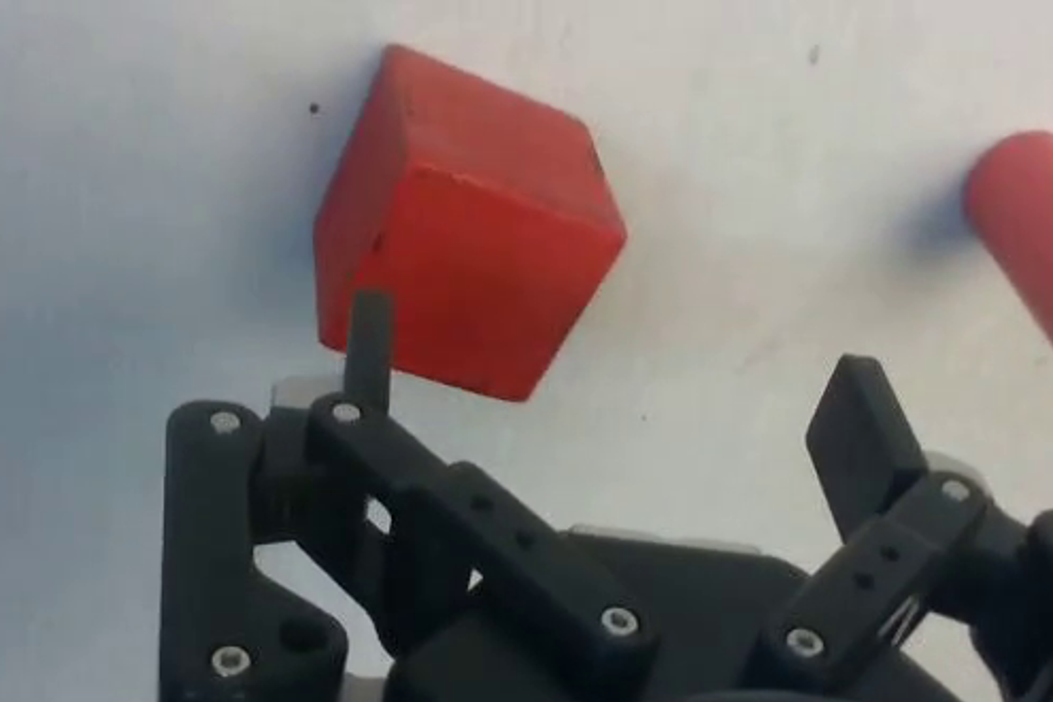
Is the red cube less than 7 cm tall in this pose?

Yes.

